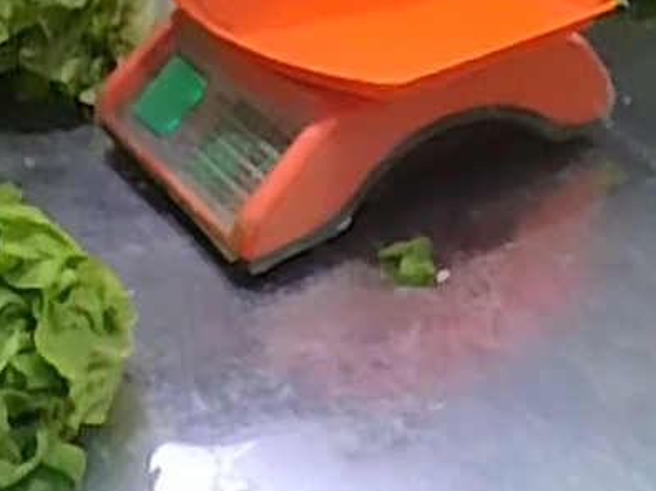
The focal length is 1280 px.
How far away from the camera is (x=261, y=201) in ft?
2.611

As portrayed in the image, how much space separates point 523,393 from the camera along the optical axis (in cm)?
68.9

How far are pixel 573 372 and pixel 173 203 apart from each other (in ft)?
1.009

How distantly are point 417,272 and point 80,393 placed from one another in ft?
0.755

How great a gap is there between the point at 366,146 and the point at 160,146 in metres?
0.172

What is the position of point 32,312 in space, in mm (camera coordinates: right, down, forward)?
(-147, 33, 638)

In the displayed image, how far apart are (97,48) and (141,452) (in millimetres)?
405

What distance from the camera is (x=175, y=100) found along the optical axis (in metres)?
0.887

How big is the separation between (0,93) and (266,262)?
1.026 feet

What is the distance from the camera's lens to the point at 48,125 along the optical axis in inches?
39.40

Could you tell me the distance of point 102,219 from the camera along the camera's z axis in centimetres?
89.0

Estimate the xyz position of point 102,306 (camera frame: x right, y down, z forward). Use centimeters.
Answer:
(-11.7, 3.1, 66.5)

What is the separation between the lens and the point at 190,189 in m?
0.850

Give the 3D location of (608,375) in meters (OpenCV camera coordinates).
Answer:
(0.151, 0.070, 0.684)

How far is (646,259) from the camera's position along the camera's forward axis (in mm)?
786

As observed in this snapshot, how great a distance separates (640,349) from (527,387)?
0.066 meters

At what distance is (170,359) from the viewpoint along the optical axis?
745mm

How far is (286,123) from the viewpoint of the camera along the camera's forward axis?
2.656ft
